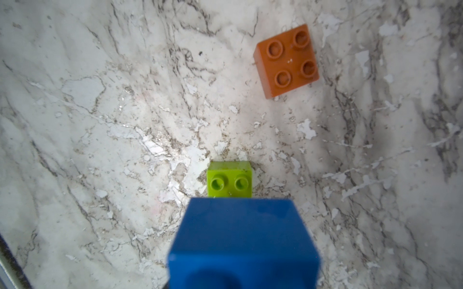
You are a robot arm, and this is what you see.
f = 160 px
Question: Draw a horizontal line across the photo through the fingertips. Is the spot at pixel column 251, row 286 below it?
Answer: Yes.

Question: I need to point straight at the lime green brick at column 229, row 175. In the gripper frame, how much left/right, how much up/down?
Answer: The gripper should go 0.3 cm left and 2.0 cm up.

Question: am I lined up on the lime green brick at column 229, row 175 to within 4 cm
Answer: yes

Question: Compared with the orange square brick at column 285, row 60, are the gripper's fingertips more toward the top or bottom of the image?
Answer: The gripper's fingertips are closer to the bottom edge than the orange square brick at column 285, row 60.

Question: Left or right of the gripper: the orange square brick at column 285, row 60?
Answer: Confirmed: right.

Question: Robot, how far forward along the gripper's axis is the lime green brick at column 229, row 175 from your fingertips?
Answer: Around 2.8 cm forward.

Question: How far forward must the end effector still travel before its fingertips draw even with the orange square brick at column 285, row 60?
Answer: Something like 4.8 cm.

